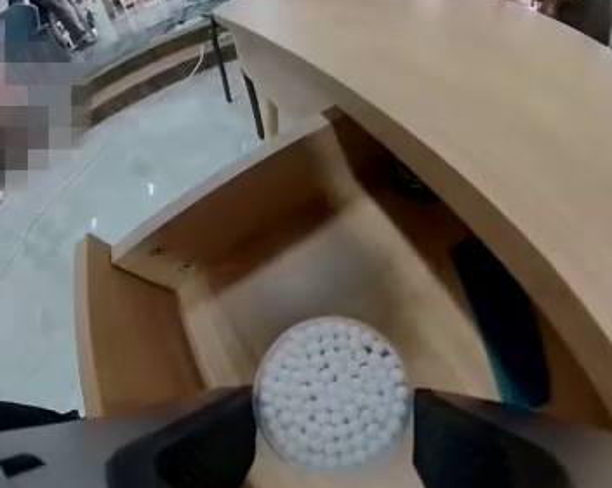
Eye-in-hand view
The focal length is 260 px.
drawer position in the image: <131, 344>
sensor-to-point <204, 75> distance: 1328 mm
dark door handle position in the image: no dark door handle in view
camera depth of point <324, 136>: 178 mm
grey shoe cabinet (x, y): grey shoe cabinet not found
